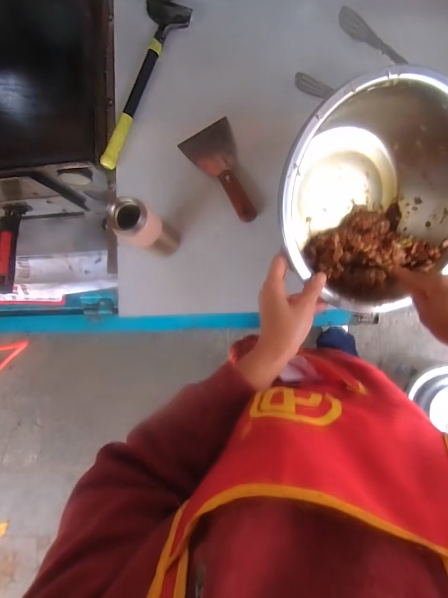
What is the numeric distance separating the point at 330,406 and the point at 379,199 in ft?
1.198

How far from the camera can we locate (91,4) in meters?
0.552

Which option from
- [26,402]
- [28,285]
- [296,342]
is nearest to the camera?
[296,342]

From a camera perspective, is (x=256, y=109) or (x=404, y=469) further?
(x=256, y=109)

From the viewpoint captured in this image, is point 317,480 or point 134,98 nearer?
point 317,480

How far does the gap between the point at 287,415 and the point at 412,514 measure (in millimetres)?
97

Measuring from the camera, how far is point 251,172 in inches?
21.54

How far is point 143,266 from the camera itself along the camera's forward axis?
1.810 feet

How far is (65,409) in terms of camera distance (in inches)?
57.59

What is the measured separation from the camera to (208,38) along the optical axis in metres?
0.567

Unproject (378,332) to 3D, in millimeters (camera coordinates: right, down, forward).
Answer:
(591, 127, 1265)

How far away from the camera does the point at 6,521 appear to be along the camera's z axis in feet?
4.783

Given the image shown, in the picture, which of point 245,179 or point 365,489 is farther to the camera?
point 245,179

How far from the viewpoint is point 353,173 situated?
479 mm

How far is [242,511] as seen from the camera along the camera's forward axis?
0.189 meters

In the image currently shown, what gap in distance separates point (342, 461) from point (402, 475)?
4.0 cm

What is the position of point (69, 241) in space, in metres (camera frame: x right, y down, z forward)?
(-0.388, -0.144, 0.834)

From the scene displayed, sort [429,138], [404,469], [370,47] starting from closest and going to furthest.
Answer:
[404,469] → [429,138] → [370,47]

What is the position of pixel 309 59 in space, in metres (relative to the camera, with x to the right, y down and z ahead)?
(0.142, -0.396, 0.548)

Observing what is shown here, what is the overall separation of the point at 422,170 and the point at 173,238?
380 millimetres

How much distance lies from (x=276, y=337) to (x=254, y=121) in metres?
0.395

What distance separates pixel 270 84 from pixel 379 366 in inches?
41.14

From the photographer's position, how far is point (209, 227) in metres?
0.556
